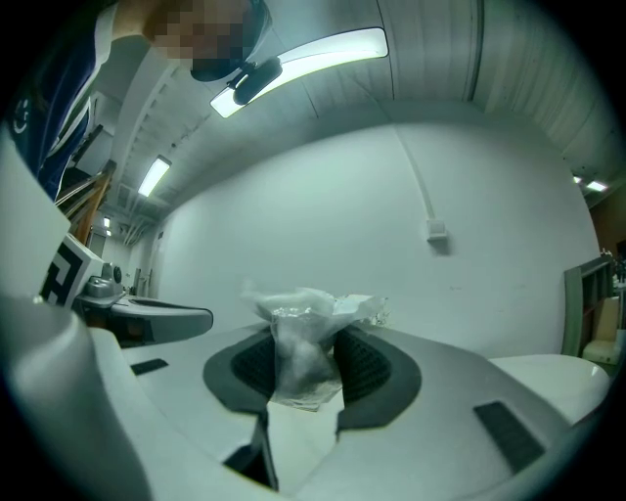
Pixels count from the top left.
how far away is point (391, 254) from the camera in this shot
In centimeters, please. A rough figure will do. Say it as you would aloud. sixty-three centimetres
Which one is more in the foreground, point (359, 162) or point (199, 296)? point (359, 162)
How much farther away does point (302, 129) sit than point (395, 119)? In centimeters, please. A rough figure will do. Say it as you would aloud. thirty-three centimetres
